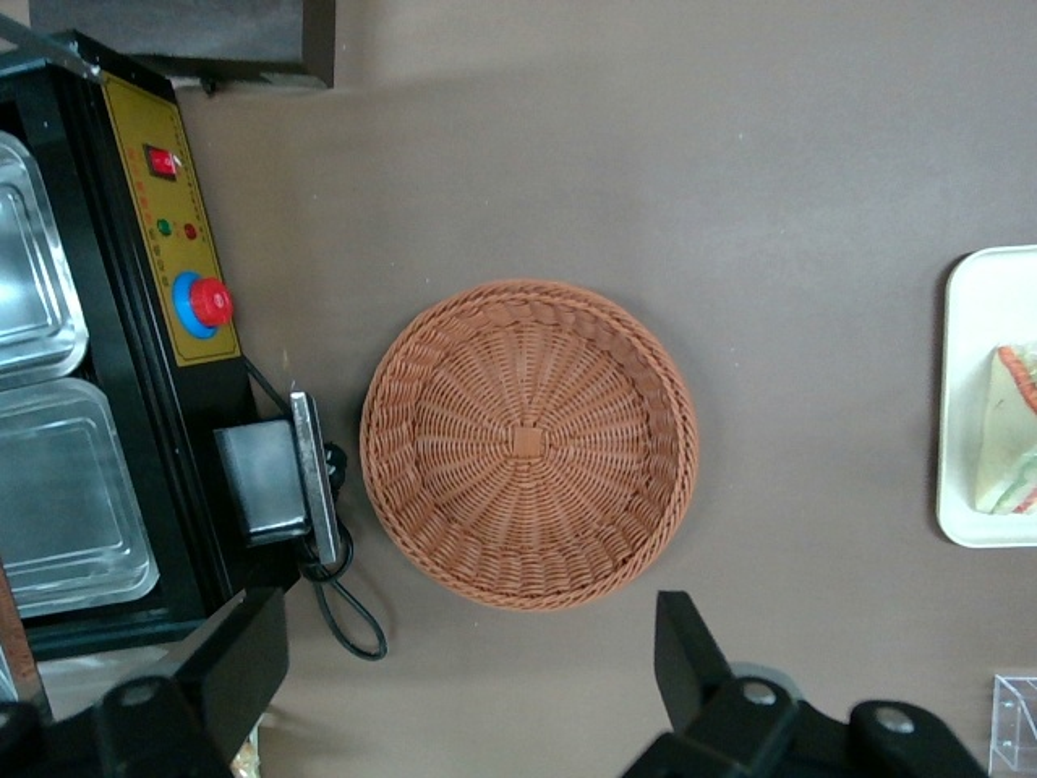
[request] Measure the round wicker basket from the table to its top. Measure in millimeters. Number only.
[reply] 60
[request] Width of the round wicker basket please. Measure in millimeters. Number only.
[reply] 288
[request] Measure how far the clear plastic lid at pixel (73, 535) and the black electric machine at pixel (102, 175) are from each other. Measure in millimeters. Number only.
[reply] 303
